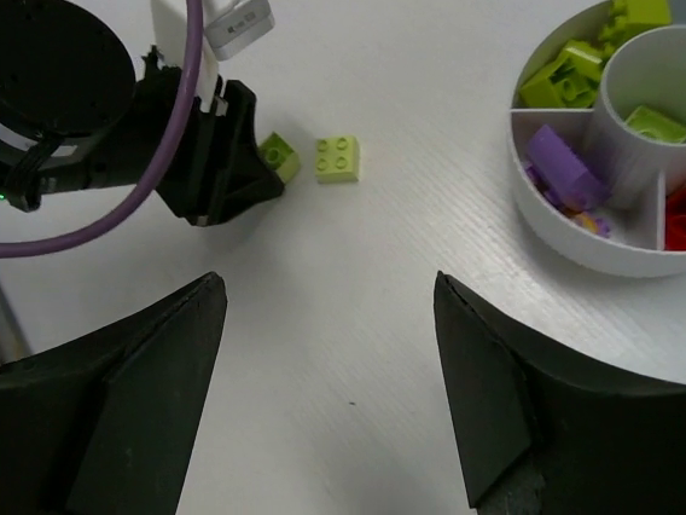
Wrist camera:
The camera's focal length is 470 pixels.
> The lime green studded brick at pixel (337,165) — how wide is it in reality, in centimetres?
3.3
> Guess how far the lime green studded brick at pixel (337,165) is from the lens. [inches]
14.4
